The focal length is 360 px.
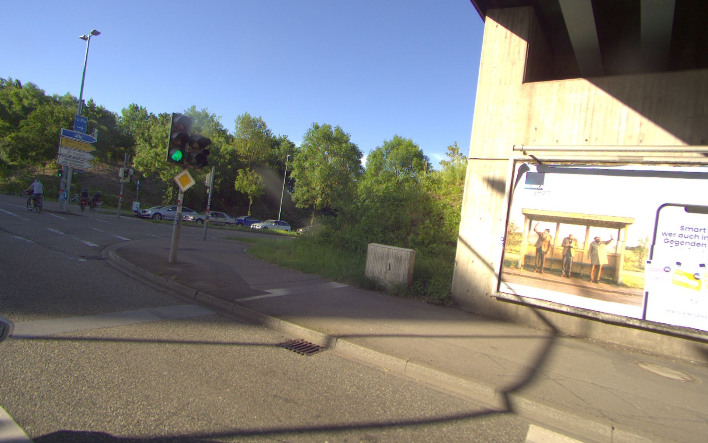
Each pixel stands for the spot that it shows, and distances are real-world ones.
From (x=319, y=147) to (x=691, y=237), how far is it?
21.2m

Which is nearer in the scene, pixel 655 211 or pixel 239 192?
pixel 655 211

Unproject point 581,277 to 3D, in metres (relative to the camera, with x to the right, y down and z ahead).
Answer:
(4.02, 0.79, 6.48)

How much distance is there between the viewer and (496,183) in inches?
291

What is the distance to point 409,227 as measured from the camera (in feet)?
39.3

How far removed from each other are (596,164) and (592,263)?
170 centimetres

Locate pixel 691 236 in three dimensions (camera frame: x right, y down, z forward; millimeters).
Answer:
(5361, 69, 5802)

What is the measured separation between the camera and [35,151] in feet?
136

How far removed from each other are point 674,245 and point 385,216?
8.13m

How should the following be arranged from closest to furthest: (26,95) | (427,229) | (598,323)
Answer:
(598,323), (427,229), (26,95)

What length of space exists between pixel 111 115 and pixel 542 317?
2729 inches

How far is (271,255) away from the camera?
40.3 feet

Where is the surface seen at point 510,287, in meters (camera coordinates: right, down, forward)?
(3.01, 1.05, 7.09)

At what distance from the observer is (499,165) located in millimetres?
7408

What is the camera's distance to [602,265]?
6.35 m

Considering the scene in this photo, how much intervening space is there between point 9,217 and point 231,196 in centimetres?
4000

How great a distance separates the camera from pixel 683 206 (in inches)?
230

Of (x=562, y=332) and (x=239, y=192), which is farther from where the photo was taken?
(x=239, y=192)

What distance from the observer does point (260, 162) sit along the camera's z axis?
57.4 m

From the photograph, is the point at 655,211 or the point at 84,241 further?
the point at 84,241

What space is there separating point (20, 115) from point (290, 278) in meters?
62.9

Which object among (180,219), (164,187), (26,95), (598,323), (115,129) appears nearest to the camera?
(598,323)

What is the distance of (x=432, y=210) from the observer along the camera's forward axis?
1257 cm
